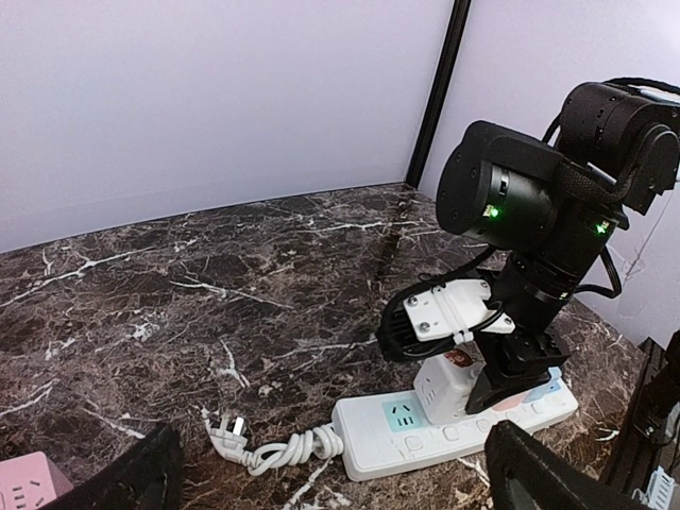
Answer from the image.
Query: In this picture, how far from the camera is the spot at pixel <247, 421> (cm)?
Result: 31.8 cm, roughly.
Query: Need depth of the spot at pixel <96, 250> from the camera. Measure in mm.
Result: About 471 mm.
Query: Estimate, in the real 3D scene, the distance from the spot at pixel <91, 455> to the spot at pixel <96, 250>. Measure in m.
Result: Around 0.326 m, point to point.
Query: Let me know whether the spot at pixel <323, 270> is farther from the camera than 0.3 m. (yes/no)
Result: yes
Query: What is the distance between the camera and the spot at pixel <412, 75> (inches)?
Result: It's 31.0 in away.
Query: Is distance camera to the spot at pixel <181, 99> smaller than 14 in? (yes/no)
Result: no
